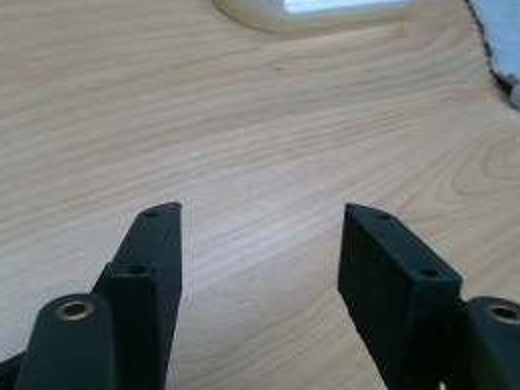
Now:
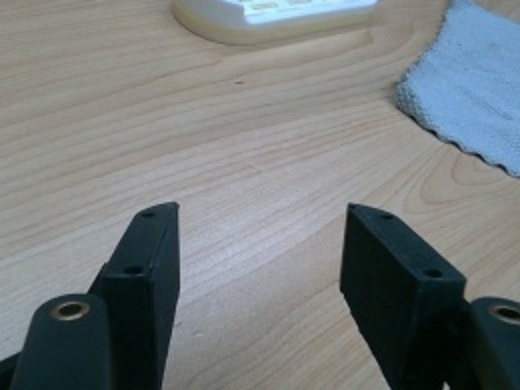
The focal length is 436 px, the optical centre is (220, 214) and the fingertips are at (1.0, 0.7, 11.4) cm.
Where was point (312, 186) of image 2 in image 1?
[350, 172]
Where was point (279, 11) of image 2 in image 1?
[316, 1]
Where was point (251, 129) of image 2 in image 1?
[290, 114]
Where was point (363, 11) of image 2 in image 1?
[396, 5]
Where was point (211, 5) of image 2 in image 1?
out of view
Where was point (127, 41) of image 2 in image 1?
[169, 24]
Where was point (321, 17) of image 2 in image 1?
[356, 9]
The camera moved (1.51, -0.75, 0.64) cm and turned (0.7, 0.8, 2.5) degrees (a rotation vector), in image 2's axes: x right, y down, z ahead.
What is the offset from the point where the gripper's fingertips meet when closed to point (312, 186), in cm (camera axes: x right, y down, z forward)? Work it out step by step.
Same point in image 1: (350, 172)
Lens distortion: small
With the camera's turn undone = (350, 172) rotated by (-0.7, -0.8, -2.5) degrees = (341, 172)
Disparity in x = 341 − 312 = 29 px
Pixels from centre = 341 − 220 = 121 px
Depth = (focal length × move right − pixels from centre × move ahead) / disparity = (436 × 1.51 − 121 × 0.64) / 29 = (658.36 − 77.44) / 29 = 580.92 / 29 = 20.0 cm
Right of the camera = (x − centre x) × depth / focal length = (312 − 220) × 20.0 / 436 = 4.2 cm
Down from the camera = (y − centre y) × depth / focal length = (186 − 214) × 20.0 / 436 = -1.3 cm
From the fingertips = (right, down, depth) − fingertips = (4.2, -1.3, 20.0) − (1.0, 0.7, 11.4) = (3.2, -2.0, 8.6) cm
If I closed now, would that point be between the fingertips? no
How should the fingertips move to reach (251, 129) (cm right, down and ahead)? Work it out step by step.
Same point in image 1: (290, 114)
Lens distortion: small
With the camera's turn undone = (290, 114) rotated by (-0.7, -0.8, -2.5) degrees = (279, 117)
Disparity in x = 279 − 251 = 28 px
Pixels from centre = 279 − 220 = 59 px
Depth = (focal length × move right − pixels from centre × move ahead) / disparity = (436 × 1.51 − 59 × 0.64) / 28 = (658.36 − 37.76) / 28 = 620.6 / 28 = 22.2 cm
Right of the camera = (x − centre x) × depth / focal length = (251 − 220) × 22.2 / 436 = 1.6 cm
Down from the camera = (y − centre y) × depth / focal length = (129 − 214) × 22.2 / 436 = -4.3 cm
From the fingertips = (right, down, depth) − fingertips = (1.6, -4.3, 22.2) − (1.0, 0.7, 11.4) = (0.6, -5.0, 10.8) cm
If I closed now, would that point be between the fingertips? no
